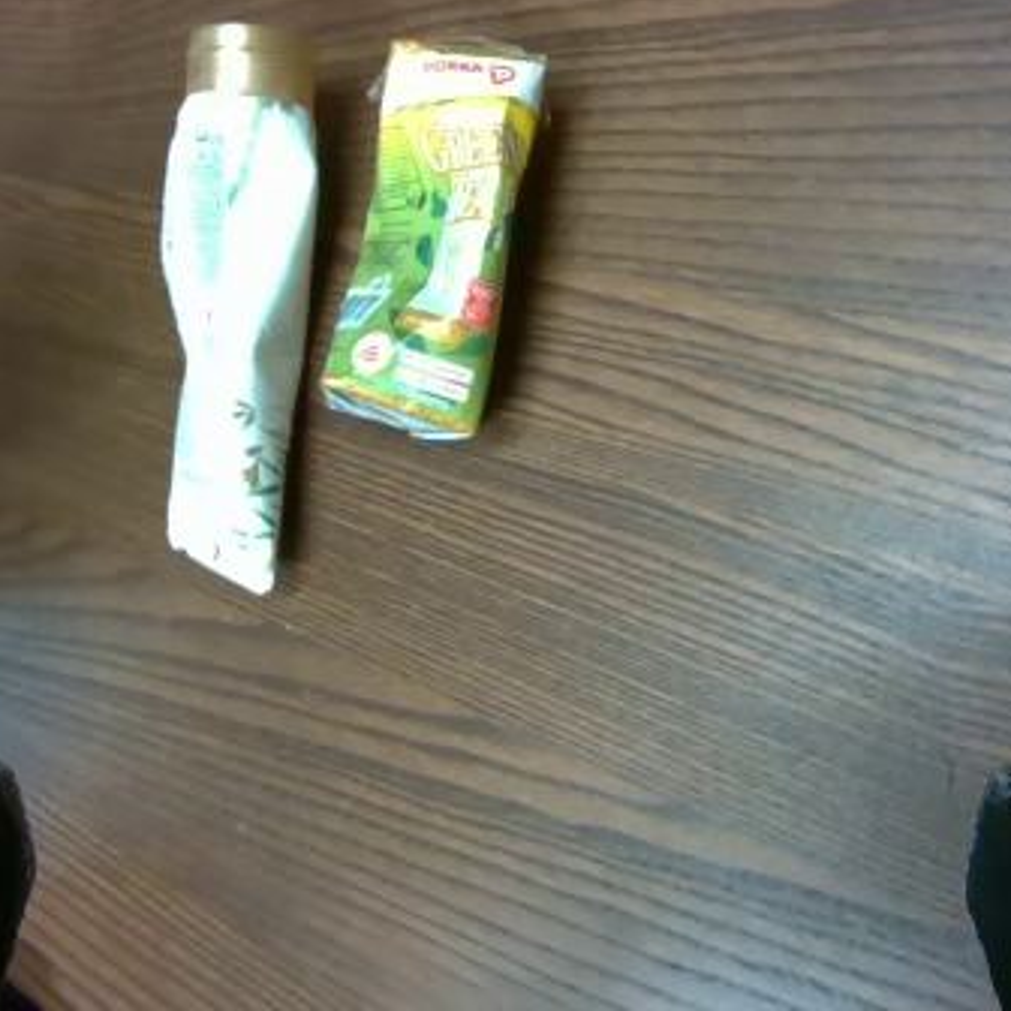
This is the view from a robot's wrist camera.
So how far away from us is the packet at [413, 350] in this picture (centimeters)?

32.7 centimeters

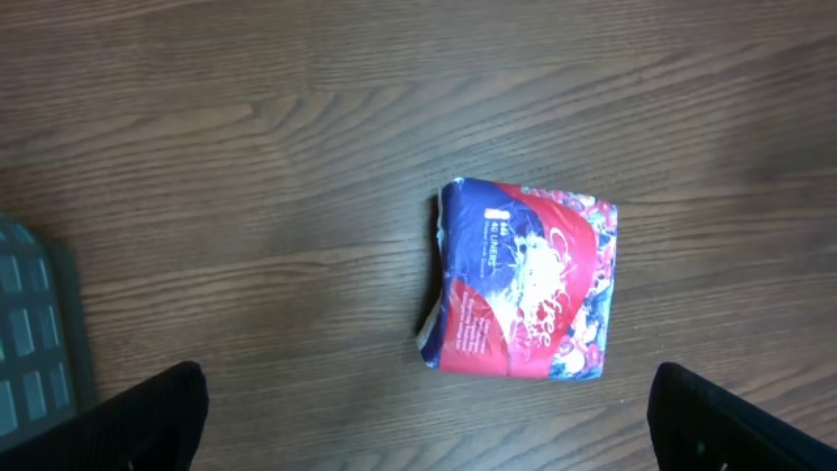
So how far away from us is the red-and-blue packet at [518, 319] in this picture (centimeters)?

28.0 centimeters

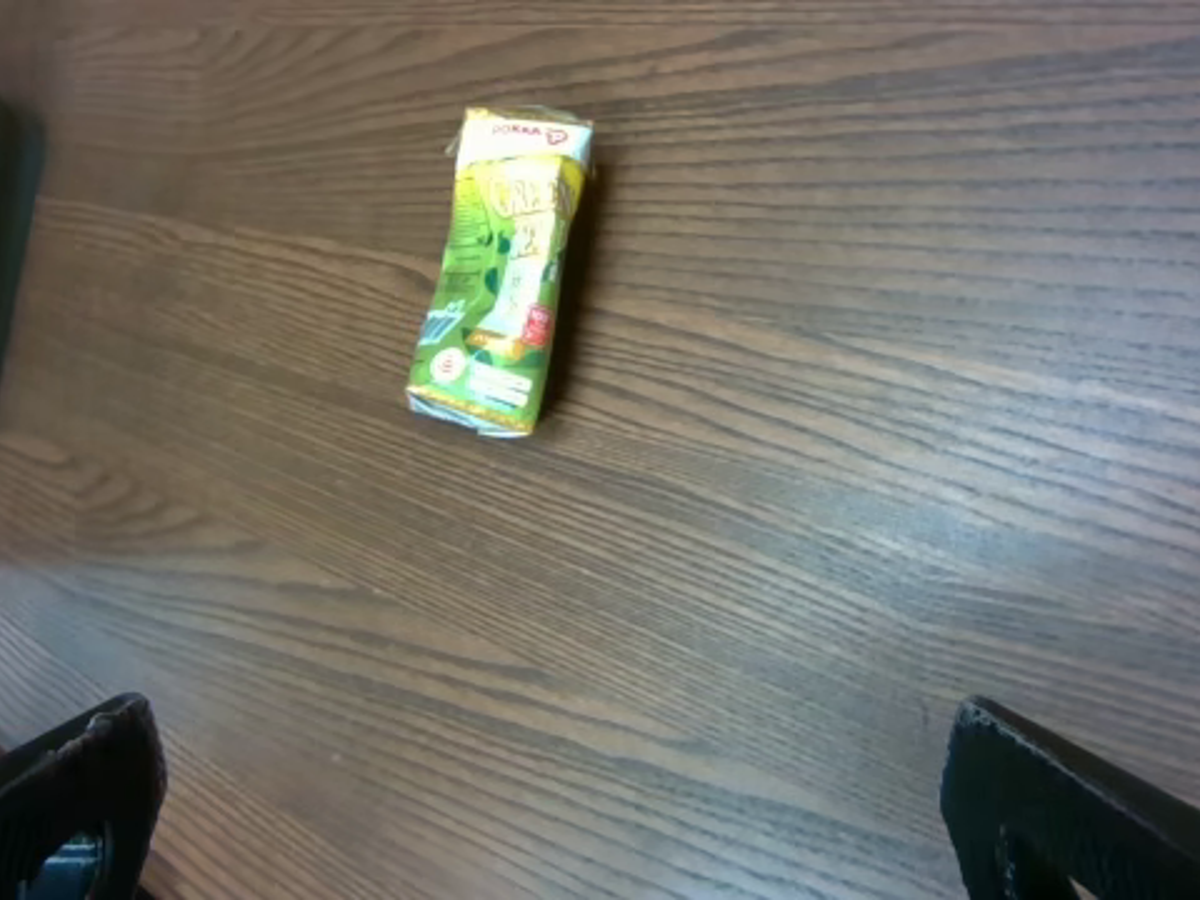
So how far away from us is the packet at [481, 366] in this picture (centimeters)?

32.7 centimeters

